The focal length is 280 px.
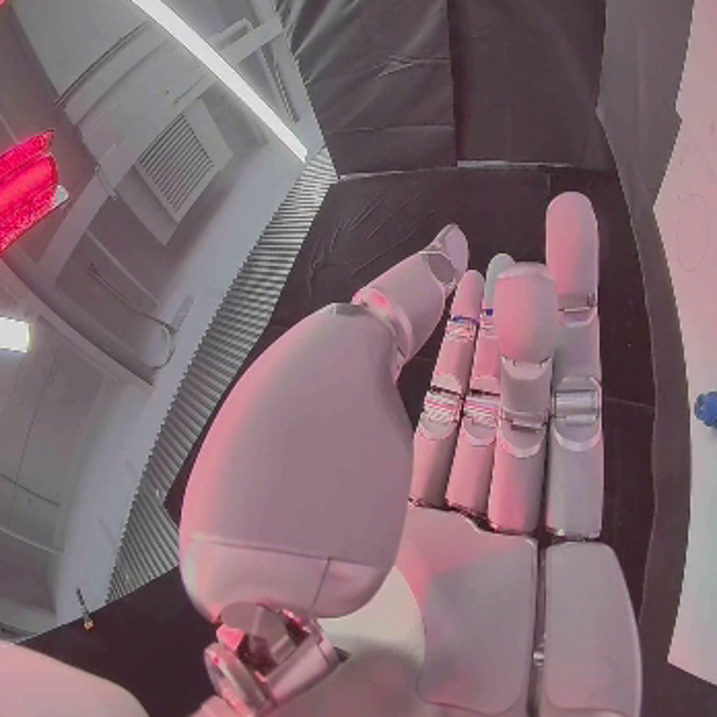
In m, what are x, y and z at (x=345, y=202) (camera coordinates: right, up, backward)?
(-0.080, 0.651, -1.382)

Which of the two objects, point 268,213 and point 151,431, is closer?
point 151,431

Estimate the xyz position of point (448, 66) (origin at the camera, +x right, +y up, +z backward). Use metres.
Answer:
(0.340, 0.953, -0.859)

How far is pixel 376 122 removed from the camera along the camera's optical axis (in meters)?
1.21

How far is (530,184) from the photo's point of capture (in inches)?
36.70

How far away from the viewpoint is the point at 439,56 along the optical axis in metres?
0.84

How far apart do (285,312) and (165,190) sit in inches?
49.28

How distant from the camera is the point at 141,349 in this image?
4.713 ft

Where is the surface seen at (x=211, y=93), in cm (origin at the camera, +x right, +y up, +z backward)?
(-120.5, 162.4, -166.8)

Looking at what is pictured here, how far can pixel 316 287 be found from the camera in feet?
3.83

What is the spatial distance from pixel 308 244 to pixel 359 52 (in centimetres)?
77.8

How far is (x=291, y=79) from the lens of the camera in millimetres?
2087

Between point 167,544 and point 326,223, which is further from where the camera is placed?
point 326,223

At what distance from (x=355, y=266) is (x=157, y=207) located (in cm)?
144.5

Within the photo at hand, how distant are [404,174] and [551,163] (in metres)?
0.71

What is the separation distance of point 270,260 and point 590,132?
5.208 ft

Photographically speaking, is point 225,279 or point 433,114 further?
point 225,279

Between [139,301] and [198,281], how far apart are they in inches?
16.64

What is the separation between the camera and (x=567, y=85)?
66.8 cm

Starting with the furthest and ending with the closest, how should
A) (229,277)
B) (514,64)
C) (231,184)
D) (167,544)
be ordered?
(231,184)
(229,277)
(167,544)
(514,64)

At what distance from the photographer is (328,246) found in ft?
4.14

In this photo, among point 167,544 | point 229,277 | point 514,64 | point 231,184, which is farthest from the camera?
point 231,184

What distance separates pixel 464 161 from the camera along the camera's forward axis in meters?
1.16
